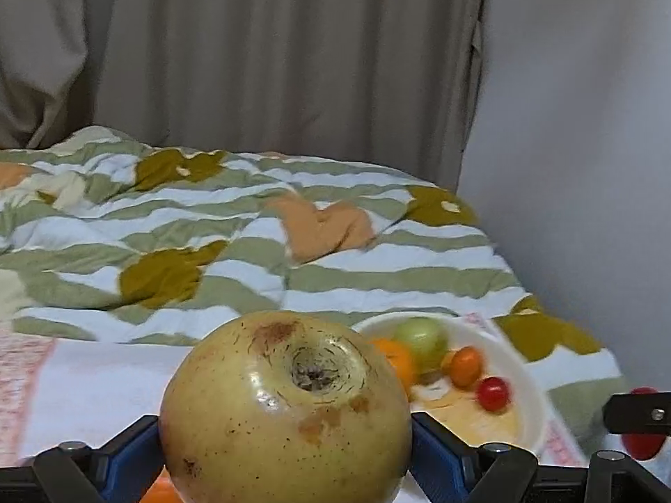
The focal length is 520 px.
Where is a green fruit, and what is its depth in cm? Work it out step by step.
Location: (422, 334)
Edge pixels: (408, 319), (442, 361)
Apparent span = sqrt((442 - 408)**2 + (361 - 319)**2) = 54 px
True span ~ 5.0 cm
Distance from the camera = focal length * true span / apparent span = 520 * 5.0 / 54 = 48.1 cm
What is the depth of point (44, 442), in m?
0.371
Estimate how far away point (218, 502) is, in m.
0.116
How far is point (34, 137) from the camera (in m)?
1.283
